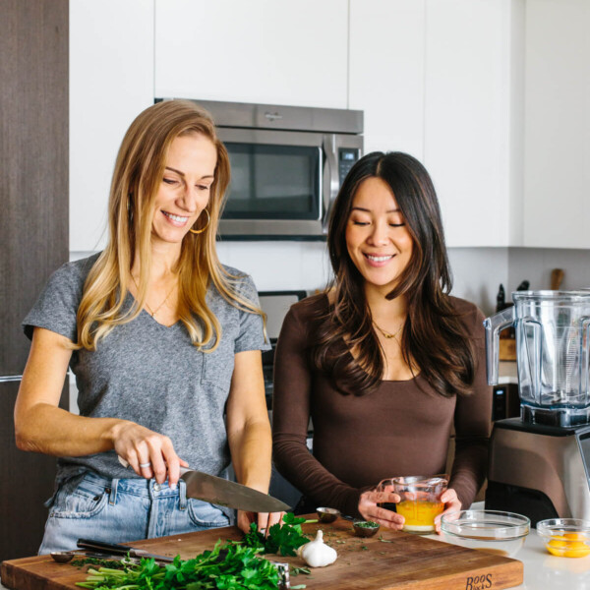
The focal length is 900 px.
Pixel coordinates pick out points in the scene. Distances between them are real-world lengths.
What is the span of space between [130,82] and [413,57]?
1252mm

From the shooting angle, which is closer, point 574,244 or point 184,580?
point 184,580

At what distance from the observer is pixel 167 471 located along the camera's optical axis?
4.65 feet

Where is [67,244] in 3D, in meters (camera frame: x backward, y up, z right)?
(-2.64, 0.15, -0.67)

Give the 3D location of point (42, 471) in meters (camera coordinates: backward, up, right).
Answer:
(-2.61, -0.51, -0.73)

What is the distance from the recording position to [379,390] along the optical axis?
185cm

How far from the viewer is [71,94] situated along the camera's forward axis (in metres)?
2.91

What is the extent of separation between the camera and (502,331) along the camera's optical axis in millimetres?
4199

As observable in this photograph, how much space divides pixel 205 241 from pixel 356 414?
47 centimetres

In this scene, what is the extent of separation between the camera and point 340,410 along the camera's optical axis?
6.06 feet

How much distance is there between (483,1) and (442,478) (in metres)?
2.84

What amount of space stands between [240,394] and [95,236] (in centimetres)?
144

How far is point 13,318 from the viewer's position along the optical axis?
2.55 m

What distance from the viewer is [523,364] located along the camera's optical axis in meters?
1.77

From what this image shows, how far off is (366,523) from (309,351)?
0.52 m

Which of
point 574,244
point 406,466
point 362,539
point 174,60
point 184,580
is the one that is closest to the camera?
point 184,580

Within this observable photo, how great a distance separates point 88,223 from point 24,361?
61cm

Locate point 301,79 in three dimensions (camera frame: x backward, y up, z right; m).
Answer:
(-3.35, 0.80, 0.02)

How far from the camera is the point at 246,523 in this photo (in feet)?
4.86

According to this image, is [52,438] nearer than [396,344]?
Yes

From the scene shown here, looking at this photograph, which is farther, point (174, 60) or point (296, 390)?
point (174, 60)

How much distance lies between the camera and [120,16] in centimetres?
296

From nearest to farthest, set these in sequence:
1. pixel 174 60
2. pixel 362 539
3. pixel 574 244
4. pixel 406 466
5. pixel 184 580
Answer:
1. pixel 184 580
2. pixel 362 539
3. pixel 406 466
4. pixel 174 60
5. pixel 574 244
